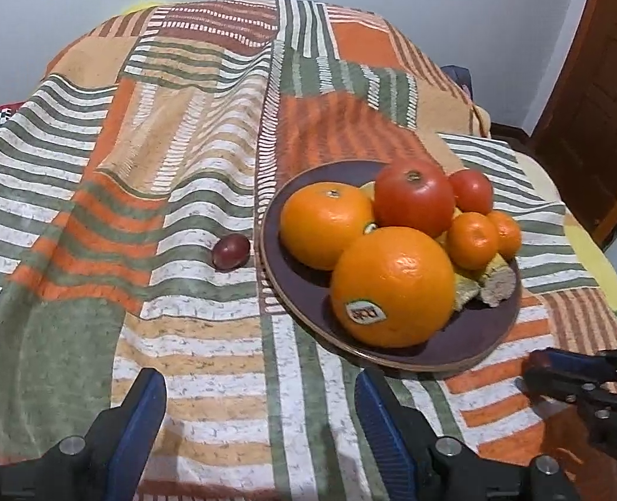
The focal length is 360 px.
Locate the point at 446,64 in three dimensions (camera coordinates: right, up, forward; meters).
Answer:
(0.697, 0.911, 1.517)

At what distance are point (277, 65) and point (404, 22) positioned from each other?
1.252m

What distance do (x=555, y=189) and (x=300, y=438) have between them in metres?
0.496

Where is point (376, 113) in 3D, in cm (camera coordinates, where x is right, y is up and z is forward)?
(8.8, 17.1, 42.7)

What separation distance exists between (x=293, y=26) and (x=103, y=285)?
0.505 metres

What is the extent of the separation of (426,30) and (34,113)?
5.253 ft

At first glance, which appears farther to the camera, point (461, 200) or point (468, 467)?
point (461, 200)

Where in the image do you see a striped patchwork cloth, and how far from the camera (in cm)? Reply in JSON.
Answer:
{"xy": [144, 197], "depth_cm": 26.7}

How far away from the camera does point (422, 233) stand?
7.19 inches

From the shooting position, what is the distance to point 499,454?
0.161 m

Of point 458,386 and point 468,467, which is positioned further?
point 458,386

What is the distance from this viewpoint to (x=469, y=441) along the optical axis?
0.165 m

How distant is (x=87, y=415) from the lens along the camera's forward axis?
0.138 m

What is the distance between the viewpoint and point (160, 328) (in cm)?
19.0

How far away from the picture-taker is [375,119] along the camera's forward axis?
0.421 meters

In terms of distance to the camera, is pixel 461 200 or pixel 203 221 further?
pixel 461 200

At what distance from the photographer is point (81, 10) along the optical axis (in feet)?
2.835

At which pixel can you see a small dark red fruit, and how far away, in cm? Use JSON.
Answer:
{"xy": [230, 251], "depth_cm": 22.1}

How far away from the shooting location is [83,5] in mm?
852

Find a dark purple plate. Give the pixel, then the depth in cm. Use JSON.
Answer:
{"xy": [485, 338], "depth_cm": 20.4}
